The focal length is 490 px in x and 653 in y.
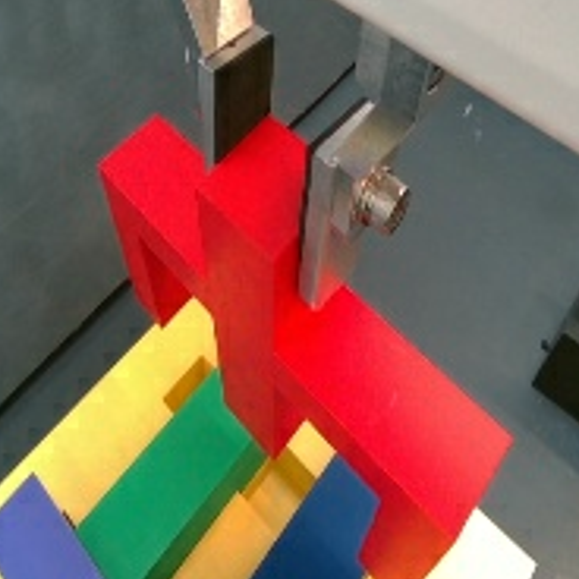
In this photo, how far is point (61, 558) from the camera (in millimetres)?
197

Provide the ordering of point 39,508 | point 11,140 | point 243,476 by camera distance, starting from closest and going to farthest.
point 39,508 → point 243,476 → point 11,140

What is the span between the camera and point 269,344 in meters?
0.16

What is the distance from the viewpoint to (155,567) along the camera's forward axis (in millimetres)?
217

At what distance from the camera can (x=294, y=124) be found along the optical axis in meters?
0.51

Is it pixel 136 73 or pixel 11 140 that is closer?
pixel 11 140

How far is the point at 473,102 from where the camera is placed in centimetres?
53.3

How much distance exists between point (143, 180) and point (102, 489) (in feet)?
0.46

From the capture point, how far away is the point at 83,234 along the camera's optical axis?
37.0cm

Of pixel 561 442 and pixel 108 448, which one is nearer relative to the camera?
pixel 108 448

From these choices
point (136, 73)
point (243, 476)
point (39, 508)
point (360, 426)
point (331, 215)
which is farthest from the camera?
point (136, 73)

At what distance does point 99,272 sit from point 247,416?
0.22 metres

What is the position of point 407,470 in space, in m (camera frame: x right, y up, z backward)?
(0.034, -0.039, -0.143)

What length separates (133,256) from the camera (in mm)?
220

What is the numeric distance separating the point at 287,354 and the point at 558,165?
42.6 cm

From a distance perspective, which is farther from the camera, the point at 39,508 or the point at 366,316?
the point at 39,508

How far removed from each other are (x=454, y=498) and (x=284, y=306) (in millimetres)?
63

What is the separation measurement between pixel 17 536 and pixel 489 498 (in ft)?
0.91

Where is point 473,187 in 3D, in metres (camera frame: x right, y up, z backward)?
(0.167, 0.069, -0.469)

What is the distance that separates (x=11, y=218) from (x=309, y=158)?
0.30 metres

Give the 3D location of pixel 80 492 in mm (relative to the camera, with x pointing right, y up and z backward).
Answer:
(-114, -83, -255)

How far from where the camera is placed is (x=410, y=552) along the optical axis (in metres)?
0.16

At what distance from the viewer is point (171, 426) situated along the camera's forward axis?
0.25 metres
